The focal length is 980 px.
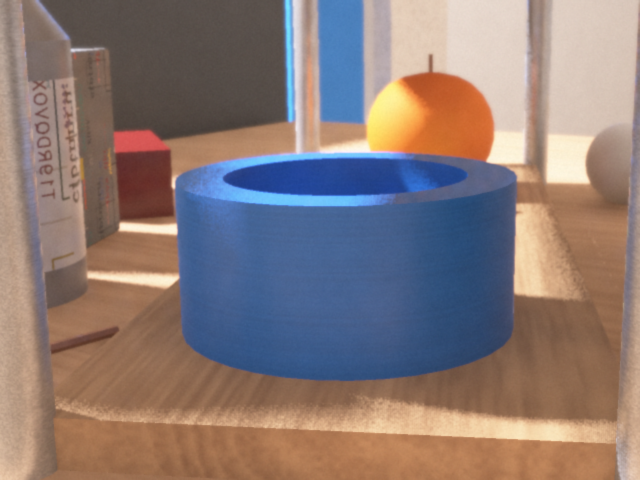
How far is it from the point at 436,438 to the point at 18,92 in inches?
4.92

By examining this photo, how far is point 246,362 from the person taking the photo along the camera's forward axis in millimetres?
272

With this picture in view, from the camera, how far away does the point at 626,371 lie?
21.5 cm

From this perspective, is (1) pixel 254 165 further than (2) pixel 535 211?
No

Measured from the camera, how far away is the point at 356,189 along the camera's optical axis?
1.127 ft

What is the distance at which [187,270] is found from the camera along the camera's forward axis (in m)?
0.288

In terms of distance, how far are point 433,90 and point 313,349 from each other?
284 mm

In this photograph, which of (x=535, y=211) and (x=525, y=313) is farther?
(x=535, y=211)

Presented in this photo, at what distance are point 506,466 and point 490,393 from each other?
29 mm

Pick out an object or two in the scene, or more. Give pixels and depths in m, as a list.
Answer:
- block (143,176): 0.554 m

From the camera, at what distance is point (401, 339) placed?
0.263m

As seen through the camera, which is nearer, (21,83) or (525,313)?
(21,83)

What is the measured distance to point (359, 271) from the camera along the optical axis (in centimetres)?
25.7

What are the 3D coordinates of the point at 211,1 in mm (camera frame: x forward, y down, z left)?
(984, -240, 109)

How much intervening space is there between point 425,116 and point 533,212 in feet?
0.254

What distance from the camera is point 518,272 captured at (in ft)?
1.220

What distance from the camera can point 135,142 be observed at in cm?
59.0

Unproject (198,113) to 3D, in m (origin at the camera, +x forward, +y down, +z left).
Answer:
(0.988, -0.128, 0.123)
